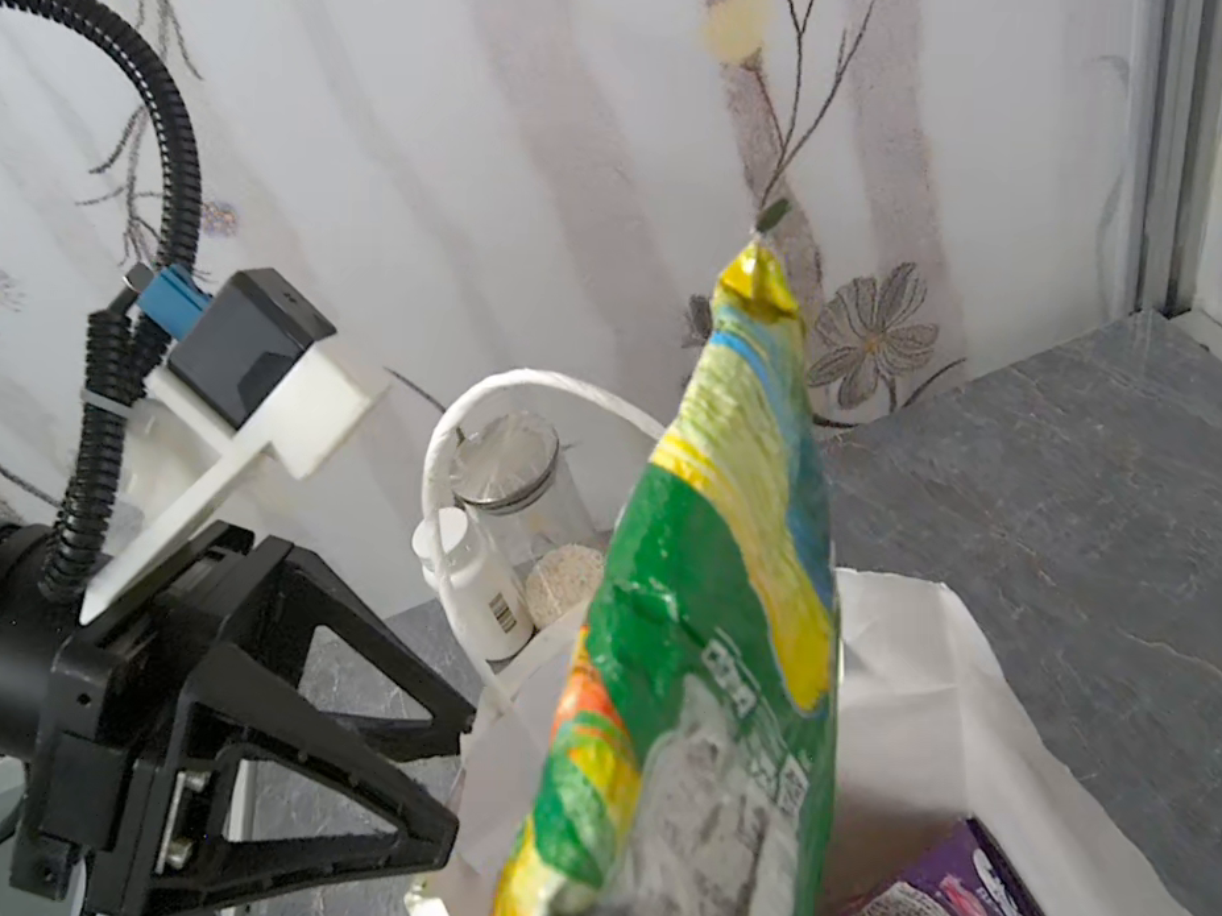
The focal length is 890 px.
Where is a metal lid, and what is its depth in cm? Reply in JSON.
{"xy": [504, 460], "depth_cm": 52.6}
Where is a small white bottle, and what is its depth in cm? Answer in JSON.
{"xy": [460, 559], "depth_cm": 57.2}
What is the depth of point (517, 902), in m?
0.086
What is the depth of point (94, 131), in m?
0.492
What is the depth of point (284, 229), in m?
0.544
